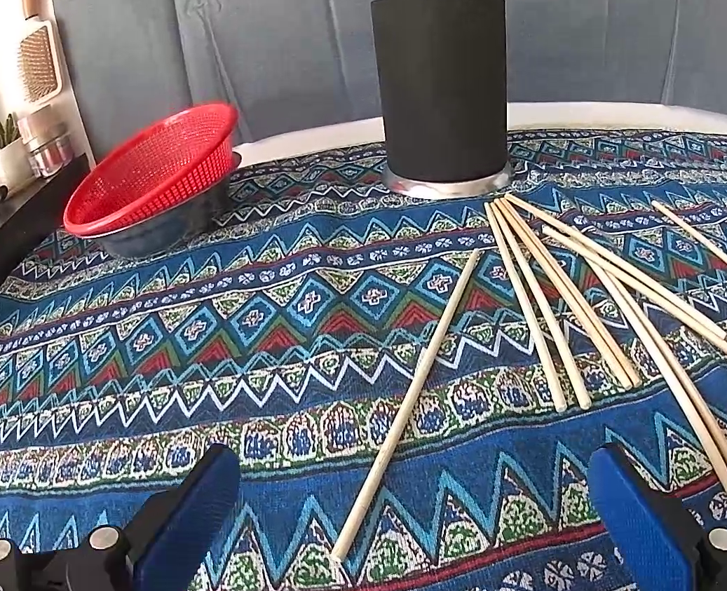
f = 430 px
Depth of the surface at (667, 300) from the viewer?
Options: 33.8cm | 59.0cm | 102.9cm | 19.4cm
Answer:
19.4cm
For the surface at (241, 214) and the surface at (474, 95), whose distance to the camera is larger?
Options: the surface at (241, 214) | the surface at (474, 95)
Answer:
the surface at (241, 214)
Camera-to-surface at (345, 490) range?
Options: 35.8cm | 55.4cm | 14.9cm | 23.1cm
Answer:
14.9cm
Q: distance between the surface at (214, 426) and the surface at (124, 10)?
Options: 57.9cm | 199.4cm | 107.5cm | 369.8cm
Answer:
57.9cm
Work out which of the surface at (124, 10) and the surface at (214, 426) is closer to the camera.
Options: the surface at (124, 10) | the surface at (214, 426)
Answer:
the surface at (214, 426)
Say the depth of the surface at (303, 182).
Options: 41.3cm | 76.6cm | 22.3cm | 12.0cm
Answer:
41.3cm
